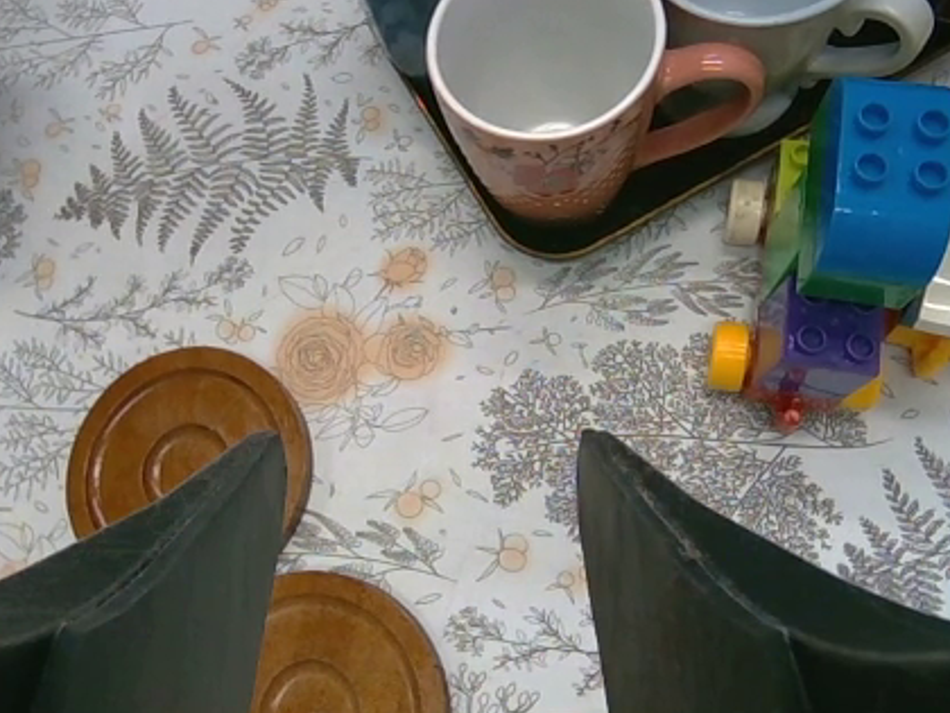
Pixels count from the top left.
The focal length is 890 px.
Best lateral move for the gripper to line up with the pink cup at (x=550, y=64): right.
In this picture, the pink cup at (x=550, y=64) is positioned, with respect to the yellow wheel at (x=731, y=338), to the left.
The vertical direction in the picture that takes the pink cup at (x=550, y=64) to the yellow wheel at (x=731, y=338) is down.
